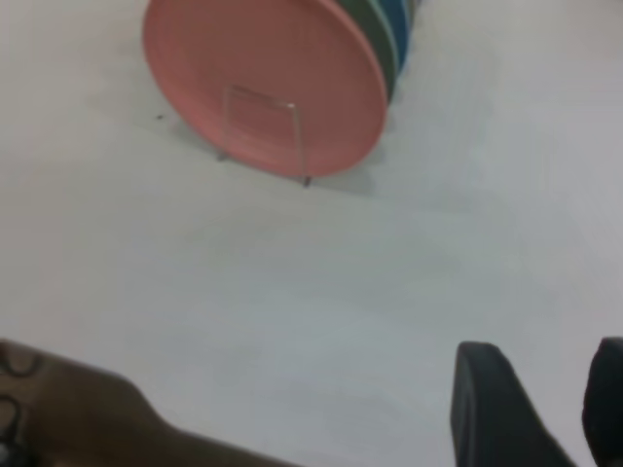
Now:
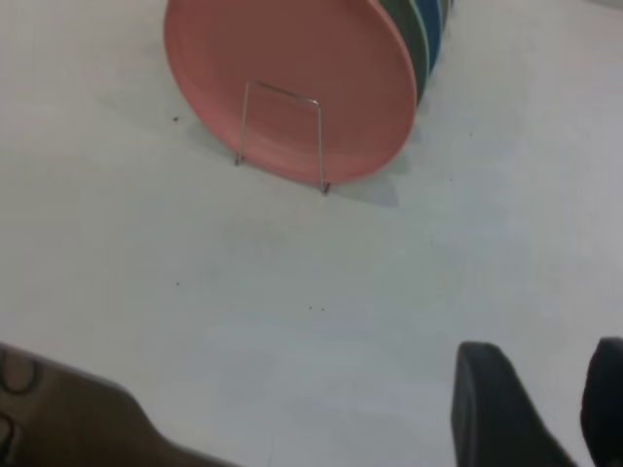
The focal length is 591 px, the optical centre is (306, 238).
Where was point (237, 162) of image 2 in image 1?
[219, 158]
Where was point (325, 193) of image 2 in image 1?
[306, 185]
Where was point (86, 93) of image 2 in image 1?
[71, 95]
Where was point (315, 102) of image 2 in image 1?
[292, 105]
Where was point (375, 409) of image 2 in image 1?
[357, 387]
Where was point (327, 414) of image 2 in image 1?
[314, 395]
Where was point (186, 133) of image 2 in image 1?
[170, 132]
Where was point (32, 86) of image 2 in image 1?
[18, 90]
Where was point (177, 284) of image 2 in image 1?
[170, 279]
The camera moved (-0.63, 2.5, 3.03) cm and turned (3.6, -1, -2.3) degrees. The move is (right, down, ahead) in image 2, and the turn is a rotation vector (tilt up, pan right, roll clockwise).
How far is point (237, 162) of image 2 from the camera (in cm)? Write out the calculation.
In image 1: (219, 158)
Lens distortion: small
Corrected for the turn = (219, 158) rotated by (-3.6, 1, 2.3) degrees = (233, 192)
Shift in y = 192 - 162 = 30 px
Pixels from centre = 192 - 238 = -46 px
Depth = (focal length · move down - pixels from centre · move ahead) / shift = (591 · 2.5 - (-46) · 3.03) / 30 = (1477.5 - (-139.38)) / 30 = 1616.88 / 30 = 53.9 cm
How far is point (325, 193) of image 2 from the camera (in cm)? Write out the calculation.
In image 1: (306, 185)
Lens distortion: small
Corrected for the turn = (306, 185) rotated by (-3.6, 1, 2.3) degrees = (318, 223)
Shift in y = 223 - 193 = 30 px
Pixels from centre = 223 - 238 = -15 px
Depth = (focal length · move down - pixels from centre · move ahead) / shift = (591 · 2.5 - (-15) · 3.03) / 30 = (1477.5 - (-45.45)) / 30 = 1522.95 / 30 = 50.8 cm
